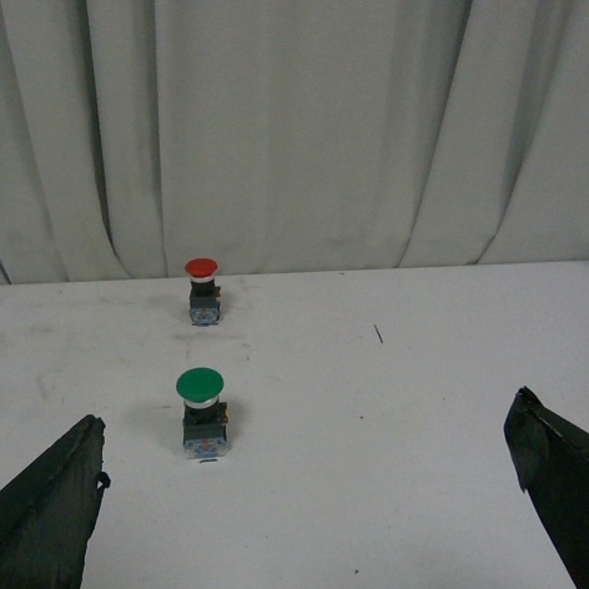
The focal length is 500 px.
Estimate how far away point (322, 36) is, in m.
0.532
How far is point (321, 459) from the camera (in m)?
0.425
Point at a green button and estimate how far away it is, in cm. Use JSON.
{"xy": [200, 386], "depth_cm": 39.4}
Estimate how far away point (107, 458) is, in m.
0.433
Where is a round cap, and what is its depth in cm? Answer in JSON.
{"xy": [200, 267], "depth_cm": 58.0}
